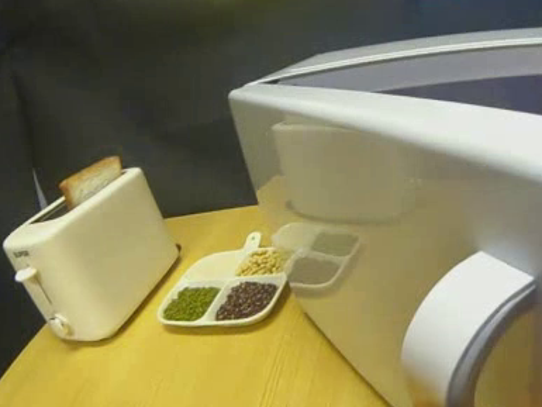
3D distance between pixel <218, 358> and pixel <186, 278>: 19.2 centimeters
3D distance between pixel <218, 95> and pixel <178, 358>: 54.3 centimeters
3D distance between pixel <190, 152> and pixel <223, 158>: 6.8 centimeters
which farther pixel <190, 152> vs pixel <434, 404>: Pixel <190, 152>
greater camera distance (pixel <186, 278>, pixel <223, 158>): Pixel <223, 158>
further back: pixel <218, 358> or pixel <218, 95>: Pixel <218, 95>
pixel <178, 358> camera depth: 45.4 centimeters
